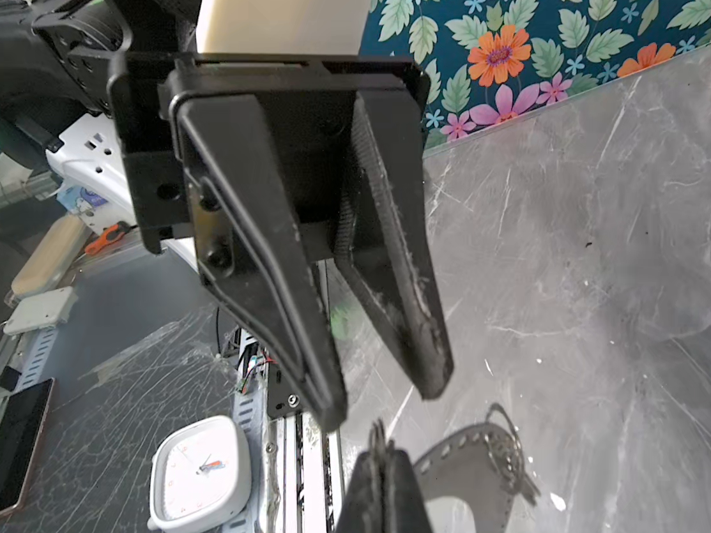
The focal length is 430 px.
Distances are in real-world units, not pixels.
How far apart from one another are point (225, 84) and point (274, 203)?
3.8 centimetres

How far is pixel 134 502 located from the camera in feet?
1.682

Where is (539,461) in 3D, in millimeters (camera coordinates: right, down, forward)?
(166, 162, 393)

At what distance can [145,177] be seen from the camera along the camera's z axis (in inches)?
5.10

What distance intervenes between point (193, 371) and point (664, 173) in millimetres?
648

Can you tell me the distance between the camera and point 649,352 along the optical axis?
1.337ft

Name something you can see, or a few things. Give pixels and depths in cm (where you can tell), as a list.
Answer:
- square white clock (200, 480): 46.1 cm
- keyring (502, 454)

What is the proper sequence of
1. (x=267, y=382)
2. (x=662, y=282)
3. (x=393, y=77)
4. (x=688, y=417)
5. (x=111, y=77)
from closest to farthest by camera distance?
1. (x=111, y=77)
2. (x=393, y=77)
3. (x=688, y=417)
4. (x=662, y=282)
5. (x=267, y=382)

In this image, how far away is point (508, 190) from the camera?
58.5 centimetres

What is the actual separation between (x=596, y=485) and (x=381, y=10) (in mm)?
598

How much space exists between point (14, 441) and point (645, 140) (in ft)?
3.024

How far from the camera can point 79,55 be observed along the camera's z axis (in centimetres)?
21.0

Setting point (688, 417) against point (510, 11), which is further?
point (510, 11)

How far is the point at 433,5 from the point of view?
1.972ft

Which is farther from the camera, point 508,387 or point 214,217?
point 508,387

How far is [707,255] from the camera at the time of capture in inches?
17.26

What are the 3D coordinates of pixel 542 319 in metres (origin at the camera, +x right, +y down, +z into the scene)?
(0.205, 0.052, 0.465)

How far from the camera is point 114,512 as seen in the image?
515 mm
